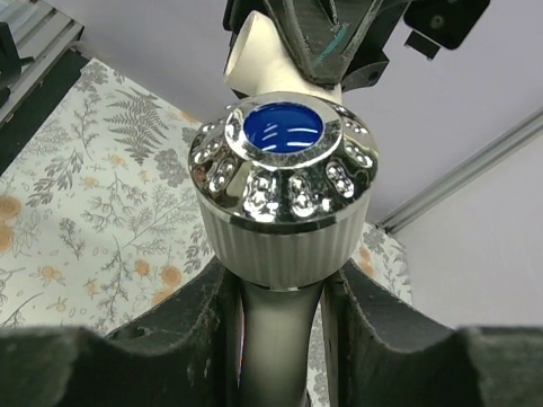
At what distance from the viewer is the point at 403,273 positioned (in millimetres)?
894

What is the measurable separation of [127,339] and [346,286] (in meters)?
0.049

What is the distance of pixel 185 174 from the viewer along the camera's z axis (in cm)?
68.4

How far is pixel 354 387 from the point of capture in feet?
0.230

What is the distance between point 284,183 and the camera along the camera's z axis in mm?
83

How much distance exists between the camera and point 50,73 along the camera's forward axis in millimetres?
640

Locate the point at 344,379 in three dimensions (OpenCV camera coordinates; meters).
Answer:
(0.014, 0.033, 0.082)

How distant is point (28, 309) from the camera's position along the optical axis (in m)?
0.451

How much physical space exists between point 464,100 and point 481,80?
0.148ft

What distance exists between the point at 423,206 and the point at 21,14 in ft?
2.632

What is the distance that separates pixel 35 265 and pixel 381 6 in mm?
440

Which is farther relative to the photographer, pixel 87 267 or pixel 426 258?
pixel 426 258

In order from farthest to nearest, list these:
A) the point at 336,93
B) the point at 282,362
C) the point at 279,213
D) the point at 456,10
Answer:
the point at 456,10
the point at 336,93
the point at 282,362
the point at 279,213

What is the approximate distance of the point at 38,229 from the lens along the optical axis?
50.3cm

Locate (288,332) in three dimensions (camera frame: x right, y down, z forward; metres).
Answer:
(0.004, 0.033, 0.112)

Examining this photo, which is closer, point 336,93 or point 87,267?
point 336,93

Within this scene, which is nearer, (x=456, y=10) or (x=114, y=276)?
(x=456, y=10)

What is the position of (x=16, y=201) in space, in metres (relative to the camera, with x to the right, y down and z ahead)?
(-0.287, -0.003, 0.505)

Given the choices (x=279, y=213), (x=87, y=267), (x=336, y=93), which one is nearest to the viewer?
(x=279, y=213)

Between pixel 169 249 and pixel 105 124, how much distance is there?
21.0 centimetres

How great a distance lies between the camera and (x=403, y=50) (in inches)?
27.86

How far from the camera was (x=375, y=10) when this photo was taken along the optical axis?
0.632ft

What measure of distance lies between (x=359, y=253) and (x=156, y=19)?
543mm
